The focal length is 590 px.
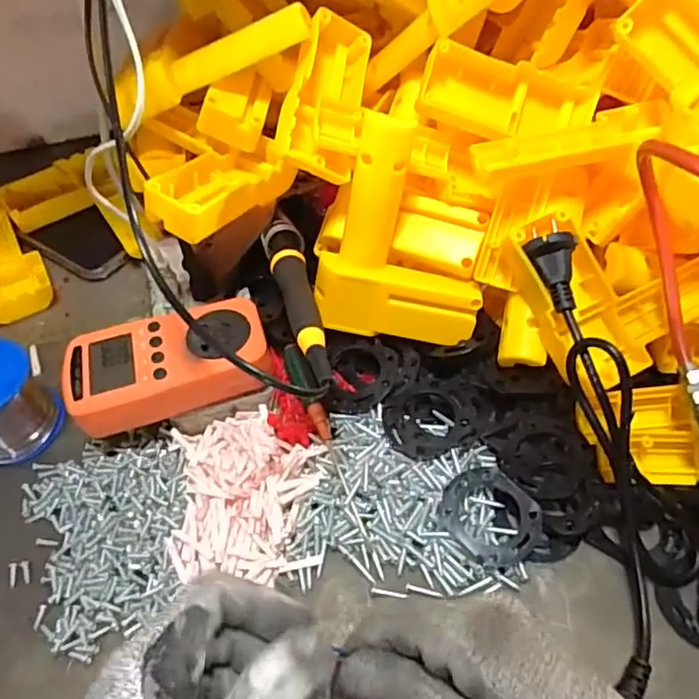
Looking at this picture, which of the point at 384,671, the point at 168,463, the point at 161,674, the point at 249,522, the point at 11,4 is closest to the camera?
the point at 161,674

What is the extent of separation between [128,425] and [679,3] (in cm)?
44.1

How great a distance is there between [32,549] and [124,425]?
92 millimetres

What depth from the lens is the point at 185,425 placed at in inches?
15.81

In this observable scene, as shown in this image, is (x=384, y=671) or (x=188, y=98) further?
(x=188, y=98)

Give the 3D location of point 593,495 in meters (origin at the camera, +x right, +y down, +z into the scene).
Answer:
(0.148, 0.088, 0.360)

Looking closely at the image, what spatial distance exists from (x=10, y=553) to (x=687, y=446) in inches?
16.74

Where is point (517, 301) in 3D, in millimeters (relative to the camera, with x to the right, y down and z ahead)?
(114, -33, 402)

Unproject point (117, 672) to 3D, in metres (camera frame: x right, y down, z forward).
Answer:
(-0.082, 0.115, 0.210)

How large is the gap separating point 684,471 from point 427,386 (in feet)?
0.545

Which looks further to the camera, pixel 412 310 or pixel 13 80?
pixel 13 80

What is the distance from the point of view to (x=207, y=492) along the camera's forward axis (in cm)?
37.1

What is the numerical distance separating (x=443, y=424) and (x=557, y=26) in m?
0.295

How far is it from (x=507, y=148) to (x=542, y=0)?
0.157m

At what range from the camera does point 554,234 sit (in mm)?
364

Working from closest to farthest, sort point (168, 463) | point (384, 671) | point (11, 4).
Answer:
point (384, 671) → point (168, 463) → point (11, 4)

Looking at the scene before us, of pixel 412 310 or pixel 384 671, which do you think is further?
pixel 412 310

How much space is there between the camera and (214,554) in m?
0.348

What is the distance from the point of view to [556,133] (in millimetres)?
397

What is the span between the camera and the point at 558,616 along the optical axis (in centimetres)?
33.3

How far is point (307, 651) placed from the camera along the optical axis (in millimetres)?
205

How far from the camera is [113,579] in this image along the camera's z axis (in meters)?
0.351

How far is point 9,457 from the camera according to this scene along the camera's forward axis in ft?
1.370
